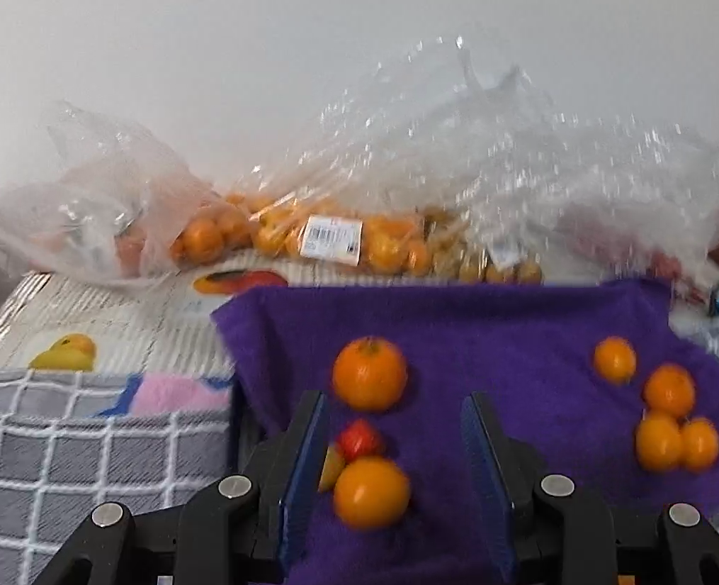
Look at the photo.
> Depth comparison between the small red fruit near [360, 439] and the purple towel near [516, 340]: which is farther?
The purple towel
> Is pixel [175, 338] nearer the camera than pixel [451, 21], or is it the reverse?
Pixel [175, 338]
> From where the camera sits, does pixel [484, 300] lie nearer than pixel [453, 425]? Reply YES or NO.
NO
> Find the depth of pixel [683, 329].
34.2 cm
> Could you check which is nearer to the camera, pixel [647, 358] or pixel [322, 183]?
Pixel [647, 358]
